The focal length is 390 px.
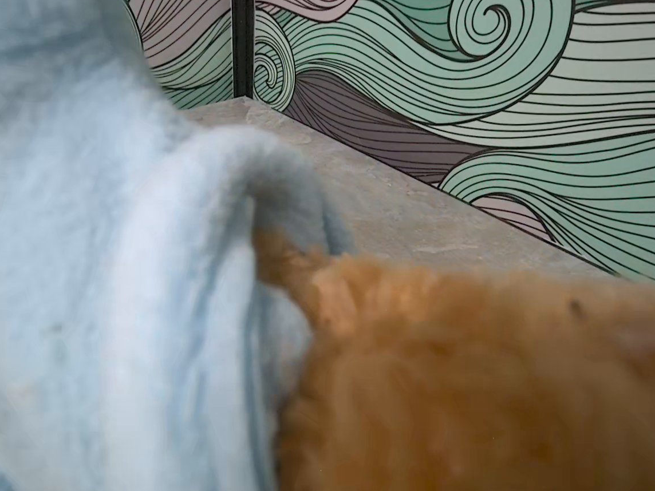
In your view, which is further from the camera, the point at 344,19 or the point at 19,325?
the point at 344,19

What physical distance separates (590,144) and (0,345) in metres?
0.554

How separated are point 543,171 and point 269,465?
541 millimetres

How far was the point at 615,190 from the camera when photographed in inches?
18.71

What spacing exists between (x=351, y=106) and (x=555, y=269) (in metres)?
0.378

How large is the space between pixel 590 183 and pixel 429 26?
0.885ft

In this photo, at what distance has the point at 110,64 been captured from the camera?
6.9 centimetres

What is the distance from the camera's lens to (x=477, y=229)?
1.613 ft

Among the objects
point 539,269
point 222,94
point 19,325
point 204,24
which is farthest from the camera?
point 222,94

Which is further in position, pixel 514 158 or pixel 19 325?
pixel 514 158

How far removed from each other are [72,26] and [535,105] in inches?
20.92

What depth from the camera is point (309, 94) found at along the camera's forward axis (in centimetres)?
71.1

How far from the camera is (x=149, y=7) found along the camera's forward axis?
2.022 feet

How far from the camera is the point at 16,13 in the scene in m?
0.058

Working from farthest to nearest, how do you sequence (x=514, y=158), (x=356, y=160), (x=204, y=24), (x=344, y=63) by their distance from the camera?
1. (x=204, y=24)
2. (x=344, y=63)
3. (x=356, y=160)
4. (x=514, y=158)

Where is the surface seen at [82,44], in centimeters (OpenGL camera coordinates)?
(-4.3, 3.3, -6.6)

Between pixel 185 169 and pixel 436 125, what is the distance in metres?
0.566

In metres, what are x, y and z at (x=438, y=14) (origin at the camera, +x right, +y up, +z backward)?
(0.136, 0.274, -0.537)

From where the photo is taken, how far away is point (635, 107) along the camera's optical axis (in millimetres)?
445

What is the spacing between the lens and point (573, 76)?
0.470 meters

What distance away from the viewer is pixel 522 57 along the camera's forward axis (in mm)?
494

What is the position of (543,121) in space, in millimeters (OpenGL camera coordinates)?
(247, 134, -499)

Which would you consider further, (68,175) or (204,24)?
(204,24)
